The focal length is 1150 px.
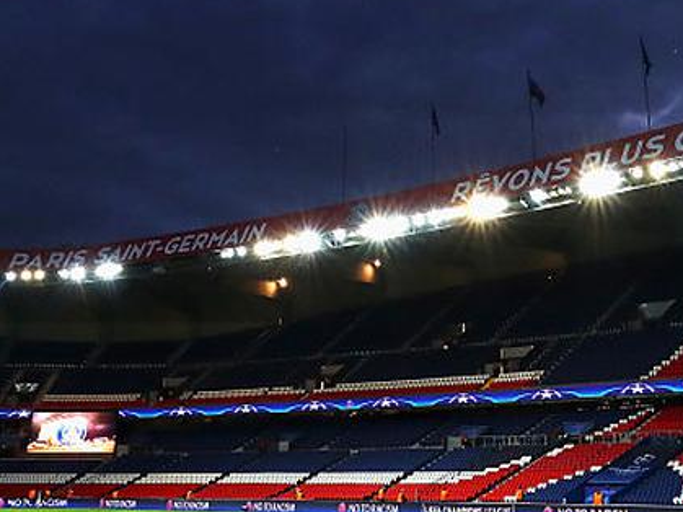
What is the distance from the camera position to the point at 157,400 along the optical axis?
63154mm

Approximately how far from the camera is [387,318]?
59.7 m

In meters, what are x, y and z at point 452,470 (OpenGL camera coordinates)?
(4.46, -8.40, -46.11)

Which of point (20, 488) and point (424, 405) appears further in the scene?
point (20, 488)

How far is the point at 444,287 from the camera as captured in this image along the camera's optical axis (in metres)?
59.8

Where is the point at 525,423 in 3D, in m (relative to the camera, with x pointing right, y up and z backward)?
(7.61, -6.81, -47.37)

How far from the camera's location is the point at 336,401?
51.7m

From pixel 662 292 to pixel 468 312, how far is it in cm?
1066

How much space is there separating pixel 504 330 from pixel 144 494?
18.8m

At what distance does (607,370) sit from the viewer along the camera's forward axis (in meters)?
44.1

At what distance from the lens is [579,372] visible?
45.1 metres

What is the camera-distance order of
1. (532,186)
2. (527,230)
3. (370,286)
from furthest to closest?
(370,286) → (527,230) → (532,186)

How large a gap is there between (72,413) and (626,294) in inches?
1203

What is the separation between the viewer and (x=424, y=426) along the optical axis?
2023 inches

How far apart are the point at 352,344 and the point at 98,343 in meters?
19.0

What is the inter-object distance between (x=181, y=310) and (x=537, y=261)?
884 inches

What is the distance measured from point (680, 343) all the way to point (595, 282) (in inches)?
368

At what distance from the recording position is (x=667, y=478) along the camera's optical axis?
126 ft

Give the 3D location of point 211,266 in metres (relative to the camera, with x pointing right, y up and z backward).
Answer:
(-6.39, -0.45, -58.53)

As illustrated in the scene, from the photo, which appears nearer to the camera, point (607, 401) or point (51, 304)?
point (607, 401)

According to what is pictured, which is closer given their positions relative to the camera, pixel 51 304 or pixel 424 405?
pixel 424 405

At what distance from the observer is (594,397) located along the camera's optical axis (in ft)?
139

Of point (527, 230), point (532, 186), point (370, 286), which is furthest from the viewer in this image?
point (370, 286)
